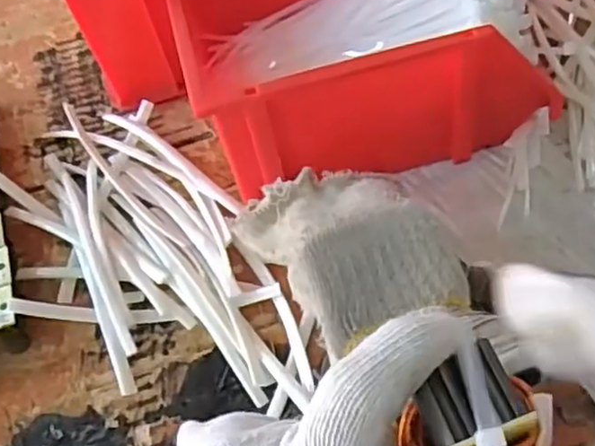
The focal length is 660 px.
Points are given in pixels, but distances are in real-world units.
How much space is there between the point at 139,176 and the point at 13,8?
0.953ft

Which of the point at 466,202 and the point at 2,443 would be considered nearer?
the point at 2,443

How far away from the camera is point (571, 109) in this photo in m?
0.510

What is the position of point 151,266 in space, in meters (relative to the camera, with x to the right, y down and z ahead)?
(-0.098, 0.030, 0.463)

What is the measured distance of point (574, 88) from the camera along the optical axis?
0.514 meters

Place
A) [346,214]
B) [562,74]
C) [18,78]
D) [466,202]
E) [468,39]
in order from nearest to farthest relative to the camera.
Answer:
1. [346,214]
2. [468,39]
3. [466,202]
4. [562,74]
5. [18,78]

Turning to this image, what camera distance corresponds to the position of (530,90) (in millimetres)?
451

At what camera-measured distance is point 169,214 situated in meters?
0.499

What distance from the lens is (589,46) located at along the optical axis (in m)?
0.534

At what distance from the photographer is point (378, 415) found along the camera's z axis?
0.621 feet

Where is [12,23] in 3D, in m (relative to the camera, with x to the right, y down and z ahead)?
(-0.269, -0.188, 0.690)

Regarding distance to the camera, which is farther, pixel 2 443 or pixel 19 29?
pixel 19 29

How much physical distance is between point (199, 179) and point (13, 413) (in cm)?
20.1

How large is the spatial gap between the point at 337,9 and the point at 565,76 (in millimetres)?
192

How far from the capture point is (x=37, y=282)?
1.612ft

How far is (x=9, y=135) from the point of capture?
0.589m

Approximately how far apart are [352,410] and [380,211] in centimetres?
16.8

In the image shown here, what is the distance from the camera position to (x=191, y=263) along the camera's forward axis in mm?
463

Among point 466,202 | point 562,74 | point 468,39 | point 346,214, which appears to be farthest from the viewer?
point 562,74

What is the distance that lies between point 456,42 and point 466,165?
115 mm

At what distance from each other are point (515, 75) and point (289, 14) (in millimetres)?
181

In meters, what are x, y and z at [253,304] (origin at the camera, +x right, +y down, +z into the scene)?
(-0.029, 0.055, 0.445)

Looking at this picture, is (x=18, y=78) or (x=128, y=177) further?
(x=18, y=78)
